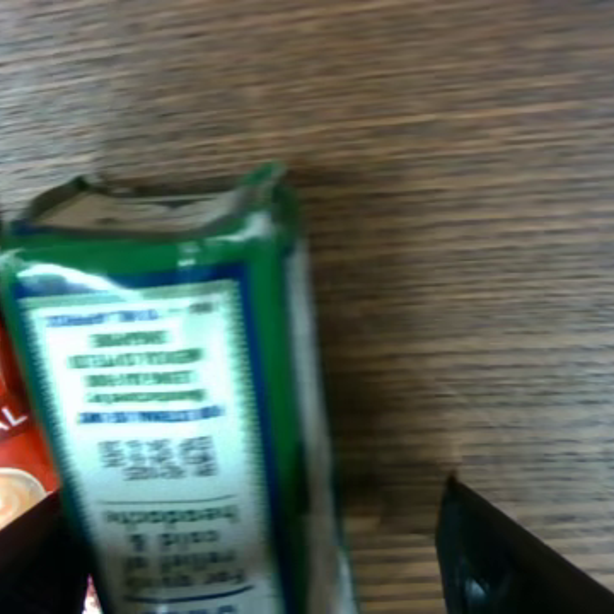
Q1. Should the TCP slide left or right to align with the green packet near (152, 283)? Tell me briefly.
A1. Pretty sure it's left.

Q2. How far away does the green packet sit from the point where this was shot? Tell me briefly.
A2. About 6.0 cm.

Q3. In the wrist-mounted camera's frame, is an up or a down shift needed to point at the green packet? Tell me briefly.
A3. Camera frame says up.

